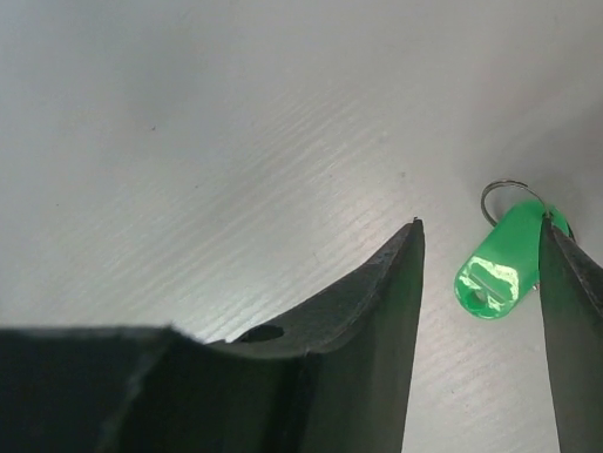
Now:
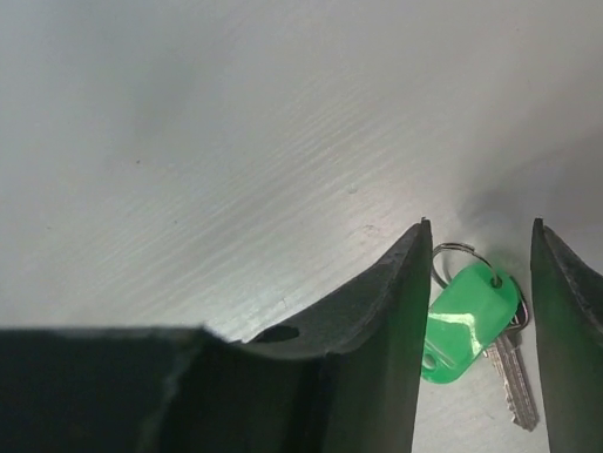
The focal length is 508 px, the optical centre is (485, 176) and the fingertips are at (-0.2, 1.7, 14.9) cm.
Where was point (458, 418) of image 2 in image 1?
[499, 352]
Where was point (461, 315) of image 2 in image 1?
[504, 267]
